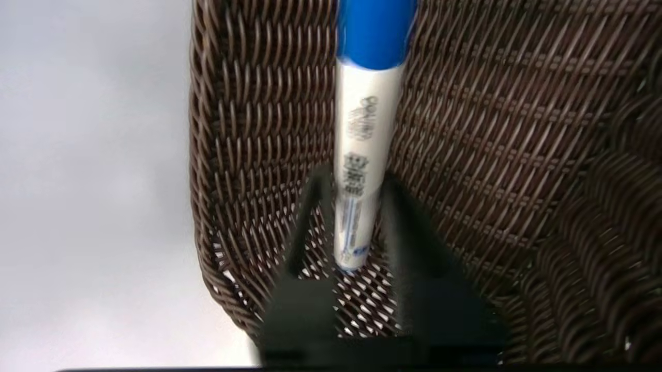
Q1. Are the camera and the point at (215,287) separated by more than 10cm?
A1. yep

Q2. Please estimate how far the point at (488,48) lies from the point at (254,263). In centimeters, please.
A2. about 17.7cm

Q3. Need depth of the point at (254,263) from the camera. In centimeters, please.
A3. about 21.2cm

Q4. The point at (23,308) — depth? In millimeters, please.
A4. about 163mm

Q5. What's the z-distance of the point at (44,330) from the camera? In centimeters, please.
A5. about 17.6cm

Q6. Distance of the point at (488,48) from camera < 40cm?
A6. yep

